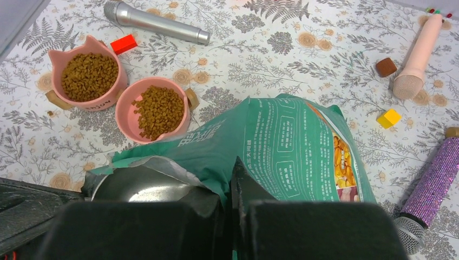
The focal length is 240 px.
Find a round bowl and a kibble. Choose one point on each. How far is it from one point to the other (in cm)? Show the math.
Round bowl: pixel (126, 117), depth ≈ 43.1 cm
Kibble: pixel (90, 73), depth ≈ 43.4 cm
Gap across the image ≈ 11.0 cm
Depth gap = 43.4 − 43.1 = 0.3 cm
Straight-line distance = √(gap across the image² + depth gap²) = √(11.0² + 0.3²) = 11.0 cm
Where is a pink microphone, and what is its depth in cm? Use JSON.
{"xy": [408, 81], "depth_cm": 45.0}
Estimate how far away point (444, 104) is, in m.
0.478
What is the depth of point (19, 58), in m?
0.501
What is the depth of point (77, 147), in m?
0.442
